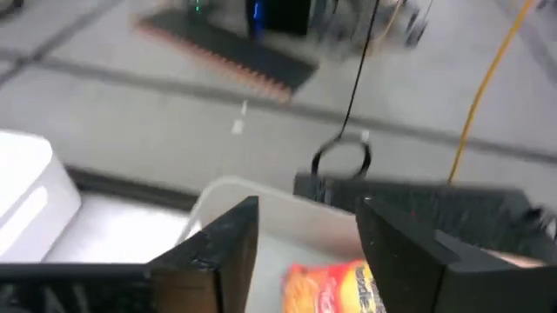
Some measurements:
1. Give the straight-line distance between the bin near (271, 249) and the tool tip. Round it. Say it as you would aloud.
nineteen centimetres
